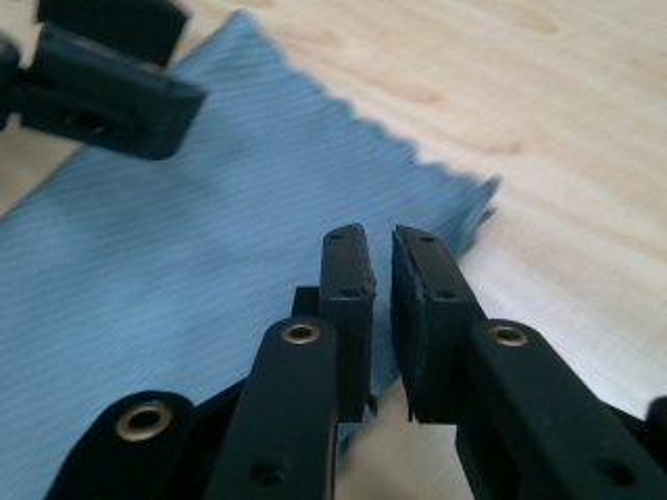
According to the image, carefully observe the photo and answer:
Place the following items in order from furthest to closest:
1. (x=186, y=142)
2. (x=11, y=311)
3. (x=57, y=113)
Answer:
1. (x=186, y=142)
2. (x=11, y=311)
3. (x=57, y=113)

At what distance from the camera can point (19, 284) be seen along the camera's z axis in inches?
5.21

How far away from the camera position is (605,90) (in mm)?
154

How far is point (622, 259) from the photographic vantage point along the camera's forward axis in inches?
4.91

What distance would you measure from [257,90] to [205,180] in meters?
0.040

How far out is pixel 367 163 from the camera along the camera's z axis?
14.5 cm

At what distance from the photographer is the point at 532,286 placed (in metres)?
0.123

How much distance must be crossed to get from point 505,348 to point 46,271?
0.426 ft

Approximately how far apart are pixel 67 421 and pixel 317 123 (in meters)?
0.113

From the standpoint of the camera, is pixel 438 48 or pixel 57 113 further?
pixel 438 48

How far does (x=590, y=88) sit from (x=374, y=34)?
0.081 meters

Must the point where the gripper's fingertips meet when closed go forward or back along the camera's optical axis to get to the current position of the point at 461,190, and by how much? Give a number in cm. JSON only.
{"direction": "forward", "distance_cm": 2.6}

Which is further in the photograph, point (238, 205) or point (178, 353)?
point (238, 205)

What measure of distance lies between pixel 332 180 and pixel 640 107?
107 millimetres

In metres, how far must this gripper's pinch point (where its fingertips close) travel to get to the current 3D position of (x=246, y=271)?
0.040

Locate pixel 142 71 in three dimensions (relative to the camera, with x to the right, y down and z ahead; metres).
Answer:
(-0.046, -0.043, 0.109)

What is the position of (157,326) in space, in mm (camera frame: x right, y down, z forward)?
(-48, 21, 124)

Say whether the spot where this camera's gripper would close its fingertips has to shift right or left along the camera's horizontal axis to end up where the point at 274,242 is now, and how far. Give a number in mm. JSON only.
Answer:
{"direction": "left", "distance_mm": 28}

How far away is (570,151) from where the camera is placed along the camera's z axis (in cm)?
14.3

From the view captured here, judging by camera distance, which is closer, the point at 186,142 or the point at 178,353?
the point at 178,353

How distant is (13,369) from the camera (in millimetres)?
121

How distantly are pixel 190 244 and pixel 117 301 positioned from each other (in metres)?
0.025

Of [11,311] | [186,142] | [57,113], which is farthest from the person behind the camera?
[186,142]

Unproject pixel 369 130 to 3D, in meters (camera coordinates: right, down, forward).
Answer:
(0.012, -0.040, 0.152)

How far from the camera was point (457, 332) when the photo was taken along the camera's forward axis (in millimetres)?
70

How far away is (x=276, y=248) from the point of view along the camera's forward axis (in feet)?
0.436

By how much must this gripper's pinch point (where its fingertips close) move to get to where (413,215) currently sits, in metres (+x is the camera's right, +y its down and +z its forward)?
(0.013, -0.017, 0.021)
